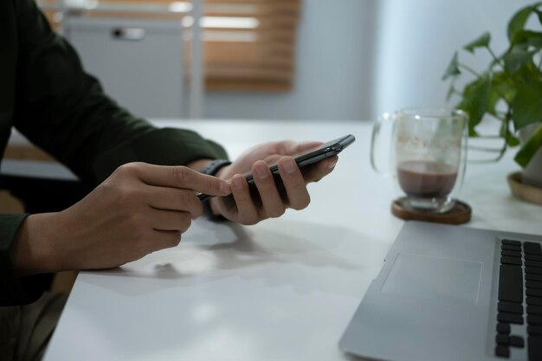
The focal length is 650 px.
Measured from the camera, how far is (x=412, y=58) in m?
2.14

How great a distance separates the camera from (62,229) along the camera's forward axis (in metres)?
0.64

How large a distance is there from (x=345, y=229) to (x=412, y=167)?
14 centimetres

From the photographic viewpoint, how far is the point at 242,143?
4.09ft

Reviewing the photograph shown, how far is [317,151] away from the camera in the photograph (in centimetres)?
67

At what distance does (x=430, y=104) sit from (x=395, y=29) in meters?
0.57

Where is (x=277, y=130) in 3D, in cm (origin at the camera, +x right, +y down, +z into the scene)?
(1, -11, 141)

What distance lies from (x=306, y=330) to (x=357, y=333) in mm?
45

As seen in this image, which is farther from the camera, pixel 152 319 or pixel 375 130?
pixel 375 130

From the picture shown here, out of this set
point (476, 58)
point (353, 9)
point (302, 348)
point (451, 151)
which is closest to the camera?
point (302, 348)

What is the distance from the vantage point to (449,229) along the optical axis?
77 centimetres

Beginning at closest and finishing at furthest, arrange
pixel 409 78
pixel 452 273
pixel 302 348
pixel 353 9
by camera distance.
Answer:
pixel 302 348, pixel 452 273, pixel 409 78, pixel 353 9

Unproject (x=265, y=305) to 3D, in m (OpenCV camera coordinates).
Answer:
(0.00, 0.11, 0.56)

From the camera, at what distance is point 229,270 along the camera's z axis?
642 mm

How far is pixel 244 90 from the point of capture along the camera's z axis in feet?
10.7

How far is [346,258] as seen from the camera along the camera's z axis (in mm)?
689

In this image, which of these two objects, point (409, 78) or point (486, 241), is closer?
point (486, 241)

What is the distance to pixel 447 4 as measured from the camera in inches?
73.3

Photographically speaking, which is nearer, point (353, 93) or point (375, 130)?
point (375, 130)

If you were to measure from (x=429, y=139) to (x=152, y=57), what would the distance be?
2.04 m

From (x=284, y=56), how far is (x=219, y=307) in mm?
2734

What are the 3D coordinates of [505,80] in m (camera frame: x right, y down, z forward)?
(0.35, -0.15, 0.95)

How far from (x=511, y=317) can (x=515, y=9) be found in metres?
1.12
